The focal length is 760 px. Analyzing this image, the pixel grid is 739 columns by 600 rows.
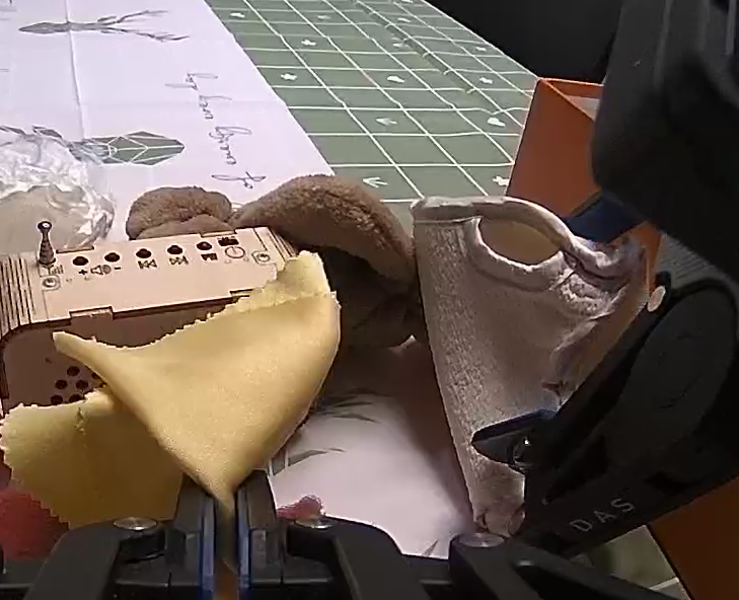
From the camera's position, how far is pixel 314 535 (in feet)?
0.355

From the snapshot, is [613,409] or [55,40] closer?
[613,409]

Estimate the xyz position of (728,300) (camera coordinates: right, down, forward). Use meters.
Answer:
(0.079, 0.000, 0.153)

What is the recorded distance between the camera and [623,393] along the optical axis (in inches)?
6.93

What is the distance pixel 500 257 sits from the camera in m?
0.264

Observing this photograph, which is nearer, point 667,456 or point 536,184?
point 667,456

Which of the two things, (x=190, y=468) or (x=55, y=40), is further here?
(x=55, y=40)

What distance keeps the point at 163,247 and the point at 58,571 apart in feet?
0.585

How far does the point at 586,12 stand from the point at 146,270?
672 mm

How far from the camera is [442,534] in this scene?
0.267m

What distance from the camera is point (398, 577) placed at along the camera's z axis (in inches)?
3.55

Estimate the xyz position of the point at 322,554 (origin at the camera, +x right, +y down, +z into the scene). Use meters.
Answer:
(-0.006, 0.037, 0.106)

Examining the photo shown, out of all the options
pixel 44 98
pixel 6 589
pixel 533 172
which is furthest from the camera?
pixel 44 98

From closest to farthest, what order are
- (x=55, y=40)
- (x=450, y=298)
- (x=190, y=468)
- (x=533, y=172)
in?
(x=190, y=468) → (x=450, y=298) → (x=533, y=172) → (x=55, y=40)

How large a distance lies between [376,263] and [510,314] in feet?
0.180

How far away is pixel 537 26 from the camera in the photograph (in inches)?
32.16

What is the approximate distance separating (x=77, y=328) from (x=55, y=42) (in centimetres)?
50.3

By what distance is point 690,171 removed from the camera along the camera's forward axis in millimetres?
103

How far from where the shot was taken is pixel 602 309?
0.810 feet

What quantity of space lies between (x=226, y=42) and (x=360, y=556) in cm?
64.8

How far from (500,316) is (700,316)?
11.2 centimetres

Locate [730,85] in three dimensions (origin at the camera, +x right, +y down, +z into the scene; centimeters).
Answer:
(4.9, -2.8, 9.0)

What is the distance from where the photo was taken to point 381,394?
0.323 metres
